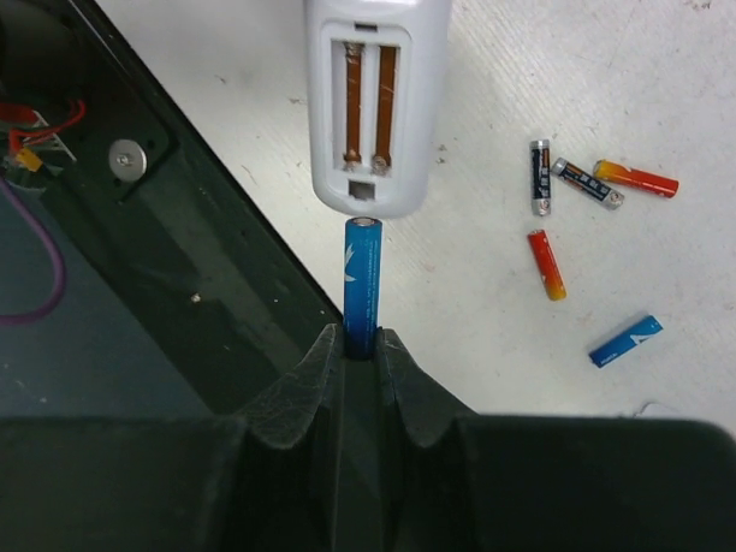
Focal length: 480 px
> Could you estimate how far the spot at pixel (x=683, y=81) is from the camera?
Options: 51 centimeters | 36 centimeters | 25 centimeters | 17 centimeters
25 centimeters
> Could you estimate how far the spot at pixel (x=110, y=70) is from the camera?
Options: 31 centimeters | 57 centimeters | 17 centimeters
31 centimeters
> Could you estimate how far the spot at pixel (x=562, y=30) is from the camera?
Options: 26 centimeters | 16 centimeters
26 centimeters
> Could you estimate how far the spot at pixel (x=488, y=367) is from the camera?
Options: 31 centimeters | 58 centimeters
31 centimeters
